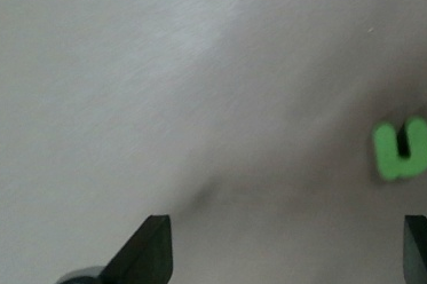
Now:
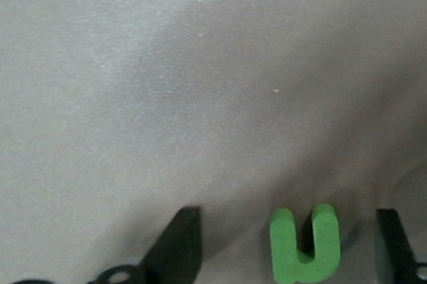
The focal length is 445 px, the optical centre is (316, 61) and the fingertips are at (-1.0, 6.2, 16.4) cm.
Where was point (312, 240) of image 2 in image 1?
[407, 144]
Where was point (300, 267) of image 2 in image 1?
[400, 165]
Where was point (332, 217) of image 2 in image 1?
[422, 125]
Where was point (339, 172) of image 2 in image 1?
[423, 91]
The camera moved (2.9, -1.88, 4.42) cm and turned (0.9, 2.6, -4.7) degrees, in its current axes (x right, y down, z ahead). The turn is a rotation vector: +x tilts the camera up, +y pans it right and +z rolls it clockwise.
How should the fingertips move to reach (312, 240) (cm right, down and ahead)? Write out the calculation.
Same point in image 1: (407, 144)
Lens distortion: small
With the camera's turn undone = (407, 144) rotated by (-0.9, -2.6, 4.7) degrees = (379, 157)
Parallax in y = 157 - 240 = -83 px
Pixels from centre = 157 - 61 = 96 px
Depth = (focal length · move down - pixels from centre · move ahead) / parallax = (445 · (-1.88) - 96 · 4.42) / (-83) = (-836.6 - 424.32) / (-83) = -1260.92 / (-83) = 15.2 cm
Right of the camera = (x - centre x) · depth / focal length = (312 - 316) · 15.2 / 445 = -0.1 cm
Down from the camera = (y - centre y) · depth / focal length = (240 - 61) · 15.2 / 445 = 6.1 cm
Offset = (right, down, depth) - fingertips = (-0.1, 6.1, 15.2) - (-1.0, 6.2, 16.4) = (0.9, -0.1, -1.2) cm
Would closing now pinch that exact spot? yes
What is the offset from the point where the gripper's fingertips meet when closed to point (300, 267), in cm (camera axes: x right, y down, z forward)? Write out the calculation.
Same point in image 1: (400, 165)
Lens distortion: small
With the camera's turn undone = (400, 165) rotated by (-0.9, -2.6, 4.7) degrees = (371, 177)
Parallax in y = 177 - 267 = -90 px
Pixels from centre = 177 - 61 = 116 px
Depth = (focal length · move down - pixels from centre · move ahead) / parallax = (445 · (-1.88) - 116 · 4.42) / (-90) = (-836.6 - 512.72) / (-90) = -1349.32 / (-90) = 15.0 cm
Right of the camera = (x - centre x) · depth / focal length = (300 - 316) · 15.0 / 445 = -0.5 cm
Down from the camera = (y - centre y) · depth / focal length = (267 - 61) · 15.0 / 445 = 6.9 cm
Offset = (right, down, depth) - fingertips = (-0.5, 6.9, 15.0) - (-1.0, 6.2, 16.4) = (0.5, 0.7, -1.4) cm
Would closing now pinch that exact spot? yes
